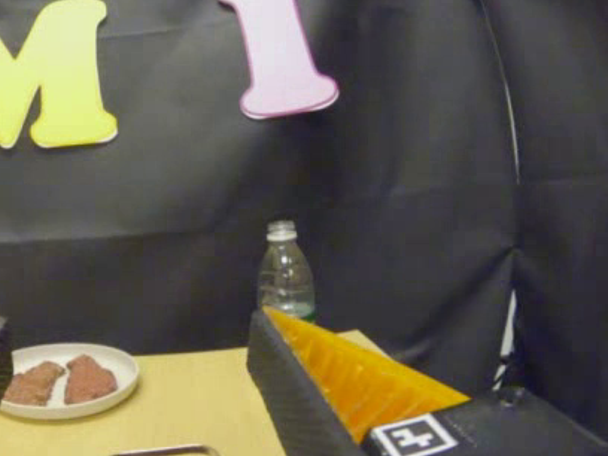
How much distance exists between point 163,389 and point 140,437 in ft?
0.38

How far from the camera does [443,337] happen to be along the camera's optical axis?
94.4 cm

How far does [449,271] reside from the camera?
2.961 feet

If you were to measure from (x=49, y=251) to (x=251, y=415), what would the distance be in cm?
47.2

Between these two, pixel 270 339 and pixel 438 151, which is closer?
pixel 270 339

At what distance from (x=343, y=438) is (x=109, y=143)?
0.75 m

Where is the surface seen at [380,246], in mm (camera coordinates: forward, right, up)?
(870, 143, -42)

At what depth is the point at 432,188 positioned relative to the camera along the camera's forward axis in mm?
873

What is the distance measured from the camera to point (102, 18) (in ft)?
2.35

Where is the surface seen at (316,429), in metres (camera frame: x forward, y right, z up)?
(0.105, 0.008, -0.054)

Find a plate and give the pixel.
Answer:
[67, 380]

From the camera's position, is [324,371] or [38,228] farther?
[38,228]

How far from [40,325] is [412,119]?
776 millimetres

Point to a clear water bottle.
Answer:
(285, 274)

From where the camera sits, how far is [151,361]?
632mm

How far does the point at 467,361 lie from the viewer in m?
0.95

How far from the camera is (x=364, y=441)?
92mm

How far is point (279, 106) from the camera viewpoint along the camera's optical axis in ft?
2.60

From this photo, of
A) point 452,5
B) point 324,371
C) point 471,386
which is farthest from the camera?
point 471,386
